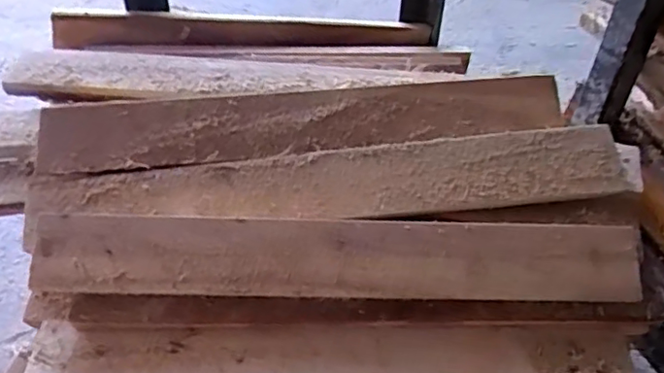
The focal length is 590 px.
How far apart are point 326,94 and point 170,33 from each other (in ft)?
1.014

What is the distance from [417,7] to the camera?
2.862 feet

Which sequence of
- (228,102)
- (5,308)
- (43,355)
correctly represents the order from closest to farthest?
(43,355)
(228,102)
(5,308)

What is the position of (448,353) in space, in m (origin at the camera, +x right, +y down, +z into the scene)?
(0.095, 0.137, 0.486)

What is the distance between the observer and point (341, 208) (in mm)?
503

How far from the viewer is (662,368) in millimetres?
663

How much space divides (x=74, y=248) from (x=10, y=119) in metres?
0.234

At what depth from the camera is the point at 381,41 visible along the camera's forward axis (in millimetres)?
803

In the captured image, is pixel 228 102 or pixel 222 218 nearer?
pixel 222 218

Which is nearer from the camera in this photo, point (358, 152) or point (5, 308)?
point (358, 152)

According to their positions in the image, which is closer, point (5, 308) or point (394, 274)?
point (394, 274)

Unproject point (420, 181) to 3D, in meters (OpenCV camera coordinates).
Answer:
(0.077, -0.005, 0.514)

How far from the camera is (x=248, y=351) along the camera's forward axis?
48.3 cm

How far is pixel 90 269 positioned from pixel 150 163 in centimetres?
10.5

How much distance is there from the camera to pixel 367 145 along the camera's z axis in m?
0.535

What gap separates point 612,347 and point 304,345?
0.257m

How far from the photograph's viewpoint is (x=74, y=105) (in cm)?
54.6

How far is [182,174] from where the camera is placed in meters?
0.520

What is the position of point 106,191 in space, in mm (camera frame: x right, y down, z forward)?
(-197, 5, 516)

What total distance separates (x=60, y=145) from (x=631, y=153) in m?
0.523

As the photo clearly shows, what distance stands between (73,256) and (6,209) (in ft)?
0.507

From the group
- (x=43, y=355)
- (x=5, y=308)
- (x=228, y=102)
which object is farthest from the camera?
(x=5, y=308)

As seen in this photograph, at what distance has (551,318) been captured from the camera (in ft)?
1.651
